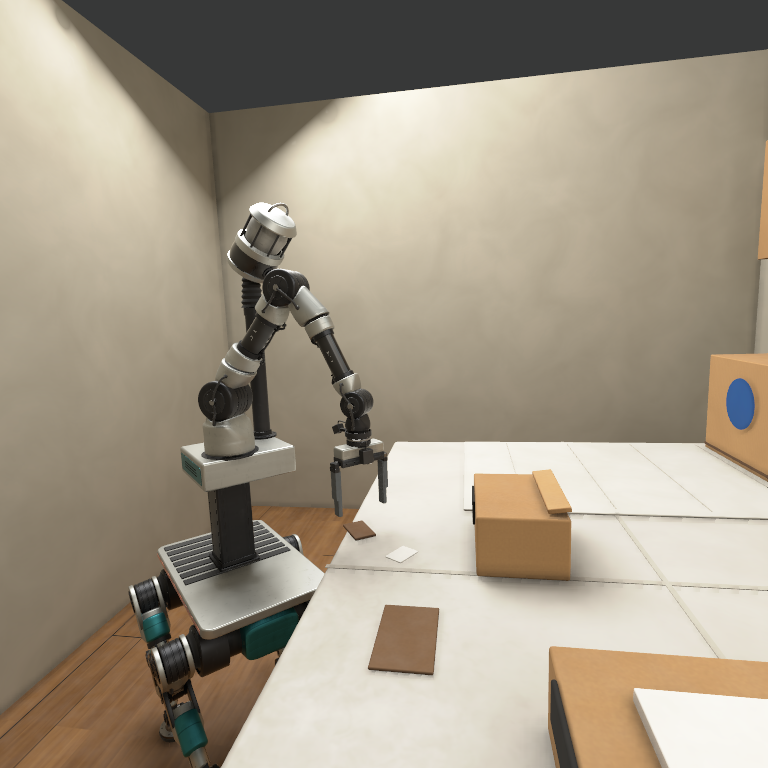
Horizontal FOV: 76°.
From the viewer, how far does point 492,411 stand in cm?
306.6

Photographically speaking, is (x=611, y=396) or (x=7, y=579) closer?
(x=7, y=579)

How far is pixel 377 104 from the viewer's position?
9.544 ft

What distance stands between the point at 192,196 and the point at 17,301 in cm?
140.7

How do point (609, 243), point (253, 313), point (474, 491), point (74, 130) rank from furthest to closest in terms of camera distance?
point (609, 243) → point (74, 130) → point (253, 313) → point (474, 491)

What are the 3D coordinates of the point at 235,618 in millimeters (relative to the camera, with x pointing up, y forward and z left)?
(-574, 1193, 364)

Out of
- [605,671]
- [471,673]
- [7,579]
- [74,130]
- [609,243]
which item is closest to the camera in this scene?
[605,671]

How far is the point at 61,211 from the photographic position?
1.944 meters

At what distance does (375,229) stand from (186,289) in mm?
1180

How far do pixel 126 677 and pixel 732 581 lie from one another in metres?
1.990

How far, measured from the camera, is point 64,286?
6.410 feet

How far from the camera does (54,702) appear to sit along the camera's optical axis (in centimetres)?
171.1

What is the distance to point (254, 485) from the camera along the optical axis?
3414 mm

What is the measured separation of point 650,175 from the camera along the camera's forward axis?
2728mm

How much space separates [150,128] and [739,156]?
313.2 cm

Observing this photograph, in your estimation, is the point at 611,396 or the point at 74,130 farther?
the point at 611,396

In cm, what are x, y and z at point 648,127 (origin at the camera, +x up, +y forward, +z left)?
(141.8, 269.5, -146.2)

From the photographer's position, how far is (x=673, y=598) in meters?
0.978

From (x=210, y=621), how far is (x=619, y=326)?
2637mm

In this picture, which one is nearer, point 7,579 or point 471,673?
point 471,673

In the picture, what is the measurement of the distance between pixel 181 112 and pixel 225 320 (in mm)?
1225

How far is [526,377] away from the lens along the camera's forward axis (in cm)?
300.1

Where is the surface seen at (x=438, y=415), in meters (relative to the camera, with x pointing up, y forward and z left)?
(-0.202, 3.126, -0.350)
